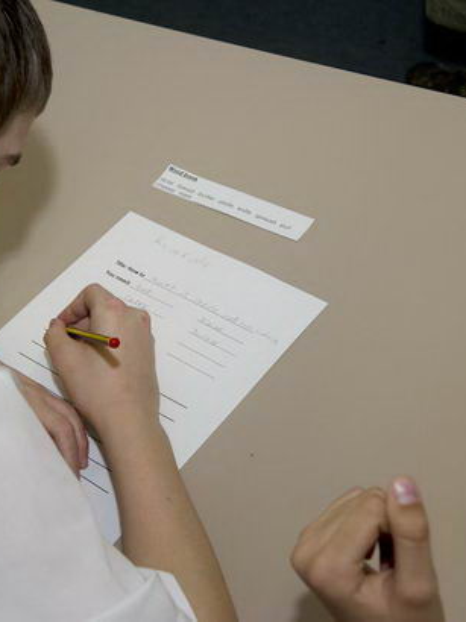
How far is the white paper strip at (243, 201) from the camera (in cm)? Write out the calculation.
Endpoints: (160, 175), (306, 231)
Actual size ≈ 18.5 cm
Apparent size = √((306 - 160)² + (231 - 175)²) = 156 px
Focal length ≈ 780 px
Distance = focal length × actual size / apparent size = 780 × 18.5 / 156 = 92.5 cm
